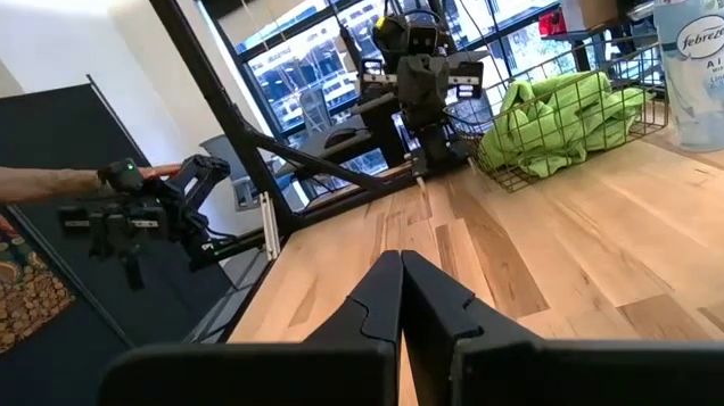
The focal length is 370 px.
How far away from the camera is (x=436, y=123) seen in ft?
2.359

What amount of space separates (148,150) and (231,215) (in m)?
1.099

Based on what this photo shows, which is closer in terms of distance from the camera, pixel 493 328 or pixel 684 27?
pixel 493 328

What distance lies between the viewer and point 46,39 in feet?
7.932

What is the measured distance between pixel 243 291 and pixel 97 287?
1072 millimetres

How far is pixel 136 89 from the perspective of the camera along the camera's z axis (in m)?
3.030

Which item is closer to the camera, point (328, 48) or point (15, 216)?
point (15, 216)

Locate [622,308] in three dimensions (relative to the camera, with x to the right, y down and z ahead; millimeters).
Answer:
(205, 83, 284)

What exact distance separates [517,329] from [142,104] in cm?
359.4

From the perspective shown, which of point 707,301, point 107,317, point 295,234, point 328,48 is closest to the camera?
point 707,301

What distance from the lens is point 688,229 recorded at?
32.5cm

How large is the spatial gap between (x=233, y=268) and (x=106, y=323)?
1504 mm

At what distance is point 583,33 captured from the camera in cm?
209.1

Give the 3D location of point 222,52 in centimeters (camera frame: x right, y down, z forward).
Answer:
(-134.9, -145.7, 358.2)

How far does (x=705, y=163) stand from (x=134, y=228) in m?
0.886

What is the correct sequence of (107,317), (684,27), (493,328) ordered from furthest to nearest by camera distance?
(107,317), (684,27), (493,328)

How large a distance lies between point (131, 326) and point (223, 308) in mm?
744

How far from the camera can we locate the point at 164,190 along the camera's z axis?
81.6 centimetres

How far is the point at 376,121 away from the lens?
1.182m

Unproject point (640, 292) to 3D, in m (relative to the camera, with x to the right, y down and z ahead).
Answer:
(0.224, 0.072, 0.289)

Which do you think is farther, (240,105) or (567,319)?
(240,105)

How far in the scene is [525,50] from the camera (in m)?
3.311

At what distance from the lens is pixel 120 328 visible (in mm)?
2047
